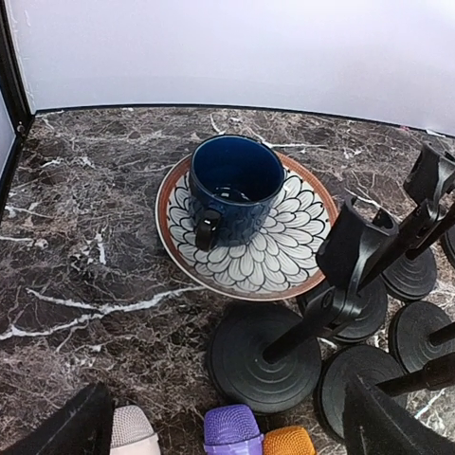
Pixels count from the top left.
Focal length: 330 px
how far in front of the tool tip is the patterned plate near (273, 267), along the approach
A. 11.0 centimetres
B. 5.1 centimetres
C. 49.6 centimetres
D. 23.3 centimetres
D

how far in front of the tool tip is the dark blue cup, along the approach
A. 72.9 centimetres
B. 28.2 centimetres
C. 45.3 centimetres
B

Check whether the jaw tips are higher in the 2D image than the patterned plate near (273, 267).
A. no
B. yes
A

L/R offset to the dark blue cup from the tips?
1.5 centimetres to the right.

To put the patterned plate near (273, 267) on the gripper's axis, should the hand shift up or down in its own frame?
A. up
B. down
B

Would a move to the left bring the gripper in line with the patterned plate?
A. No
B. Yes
A

